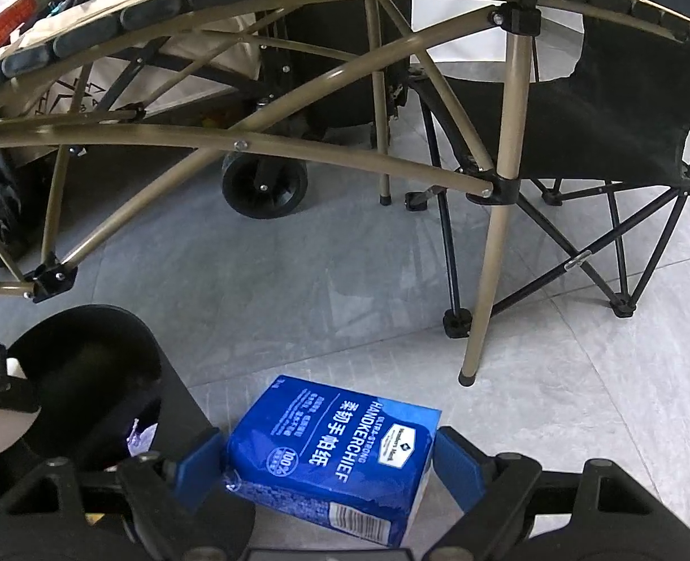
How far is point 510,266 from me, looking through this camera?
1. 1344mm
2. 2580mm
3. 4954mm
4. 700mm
4.
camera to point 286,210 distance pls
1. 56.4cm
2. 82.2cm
2.
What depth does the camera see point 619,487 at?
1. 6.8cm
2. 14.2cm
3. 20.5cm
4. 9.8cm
1.
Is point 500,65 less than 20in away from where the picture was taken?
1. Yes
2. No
2.
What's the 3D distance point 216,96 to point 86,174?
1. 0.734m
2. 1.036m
1.
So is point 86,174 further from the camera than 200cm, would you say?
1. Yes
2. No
2.
